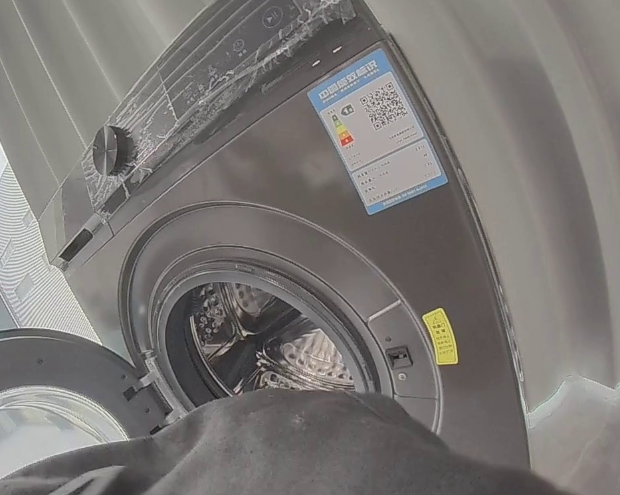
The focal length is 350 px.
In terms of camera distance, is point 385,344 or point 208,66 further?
point 385,344

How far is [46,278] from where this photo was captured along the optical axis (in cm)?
164.7

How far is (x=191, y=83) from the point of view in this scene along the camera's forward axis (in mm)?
298

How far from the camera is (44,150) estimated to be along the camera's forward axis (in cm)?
91.1

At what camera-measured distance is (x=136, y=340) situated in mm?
483

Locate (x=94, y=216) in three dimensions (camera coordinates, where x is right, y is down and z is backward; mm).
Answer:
(-279, -49, -400)

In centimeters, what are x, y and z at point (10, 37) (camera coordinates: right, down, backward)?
(-99.3, -80.9, -84.9)

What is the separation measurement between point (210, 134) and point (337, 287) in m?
0.186

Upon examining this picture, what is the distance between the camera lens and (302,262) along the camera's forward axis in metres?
0.331

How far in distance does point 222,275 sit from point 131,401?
0.272 metres

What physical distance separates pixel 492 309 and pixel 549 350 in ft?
1.888

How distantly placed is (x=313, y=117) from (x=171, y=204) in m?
0.182

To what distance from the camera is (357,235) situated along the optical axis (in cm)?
29.5

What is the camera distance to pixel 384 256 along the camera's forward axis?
0.292 meters

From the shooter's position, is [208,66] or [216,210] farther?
[216,210]

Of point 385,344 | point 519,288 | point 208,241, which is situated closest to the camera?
point 385,344

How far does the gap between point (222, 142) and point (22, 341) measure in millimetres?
378

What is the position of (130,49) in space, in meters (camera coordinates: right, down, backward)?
(-0.448, -0.552, -0.790)

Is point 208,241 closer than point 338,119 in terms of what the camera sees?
No

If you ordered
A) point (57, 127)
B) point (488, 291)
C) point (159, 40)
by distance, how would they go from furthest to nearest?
point (57, 127), point (159, 40), point (488, 291)

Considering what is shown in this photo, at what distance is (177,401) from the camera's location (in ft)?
1.606

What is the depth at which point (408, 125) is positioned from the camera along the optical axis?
0.837 feet

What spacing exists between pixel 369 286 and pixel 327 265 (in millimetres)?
42
